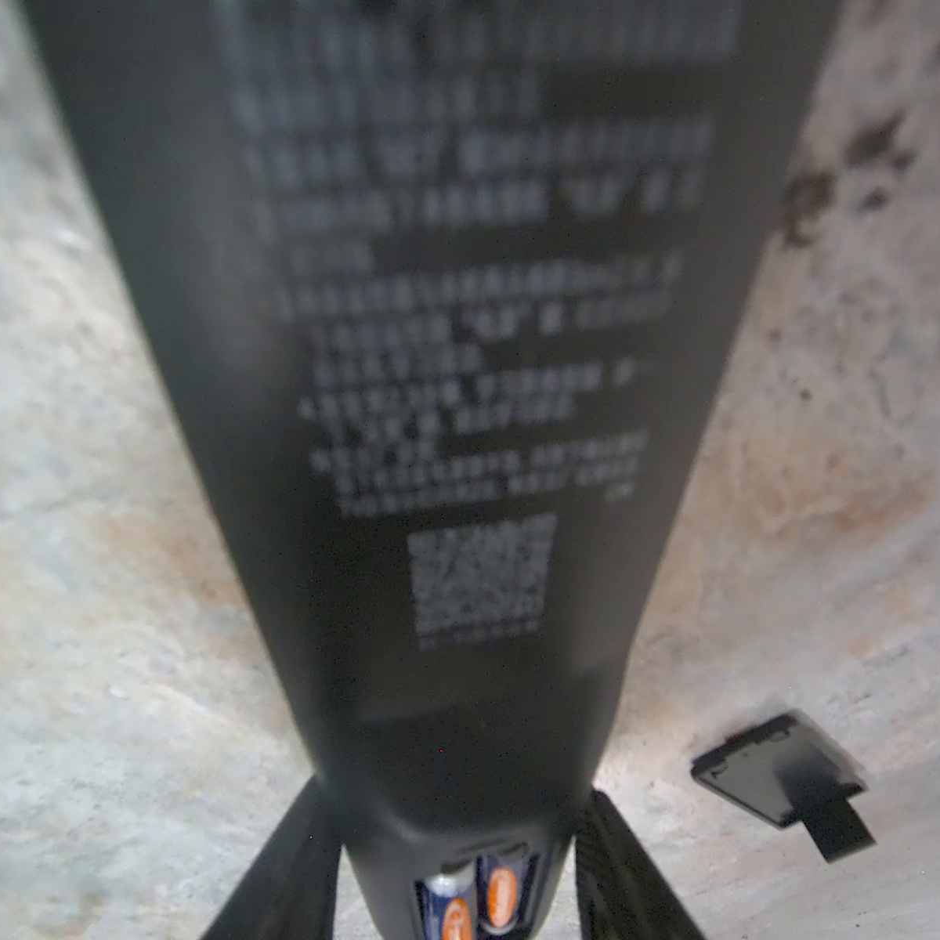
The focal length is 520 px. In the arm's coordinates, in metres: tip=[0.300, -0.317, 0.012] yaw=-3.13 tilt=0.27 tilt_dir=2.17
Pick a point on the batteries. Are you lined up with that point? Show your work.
Batteries: pixel (504, 895)
Going straight down, the gripper lands at: (441, 804)
Gap right in the picture ≈ 0.010 m
Gap up in the picture ≈ -0.009 m
Picture right, in the arm's axes = (cos(yaw), sin(yaw)) = (cos(-3.13), sin(-3.13)) = (-1.000, -0.012)
Picture up, in the arm's axes = (-sin(yaw), cos(yaw)) = (0.012, -1.000)
Move = gap right * picture right + gap up * picture up = 0.010 * (-1.000, -0.012) + (-0.009) * (0.012, -1.000) = (-0.010, 0.009) m
Target = tip + move = (0.300, -0.317) + (-0.010, 0.009) = (0.290, -0.308) m
Length of the move = sqrt((-0.010)^2 + 0.009^2) = 0.013 m
Lined up (within 0.02 m)? 0.013 < 0.02, so yes
